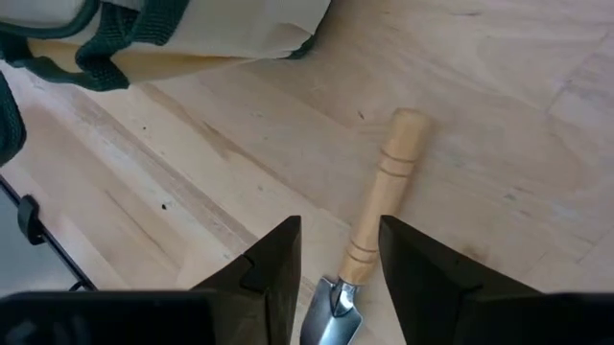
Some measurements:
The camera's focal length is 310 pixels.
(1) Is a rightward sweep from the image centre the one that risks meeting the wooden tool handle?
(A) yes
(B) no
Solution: A
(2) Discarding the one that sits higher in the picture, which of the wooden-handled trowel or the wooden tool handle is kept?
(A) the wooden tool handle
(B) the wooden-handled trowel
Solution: B
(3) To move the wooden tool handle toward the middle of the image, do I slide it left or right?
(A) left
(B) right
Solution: A
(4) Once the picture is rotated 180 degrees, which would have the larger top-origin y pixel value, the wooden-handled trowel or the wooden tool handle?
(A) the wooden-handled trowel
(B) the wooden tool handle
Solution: B
